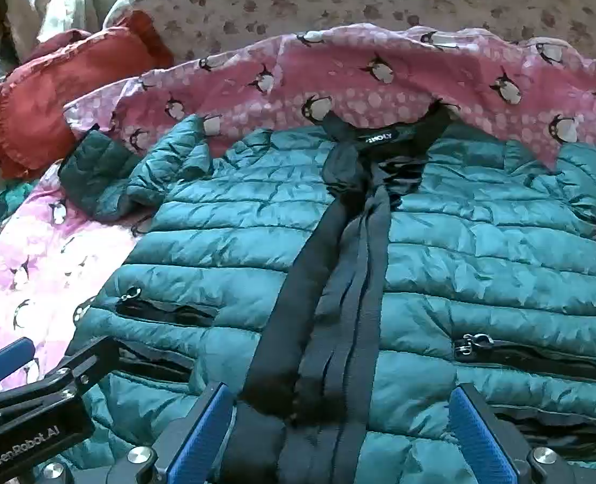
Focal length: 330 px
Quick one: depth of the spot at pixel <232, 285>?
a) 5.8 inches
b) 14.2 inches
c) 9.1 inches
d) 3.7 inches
c
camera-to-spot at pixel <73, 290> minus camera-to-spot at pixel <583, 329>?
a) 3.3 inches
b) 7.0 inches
b
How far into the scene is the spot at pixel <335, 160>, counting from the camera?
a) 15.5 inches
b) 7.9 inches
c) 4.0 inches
a
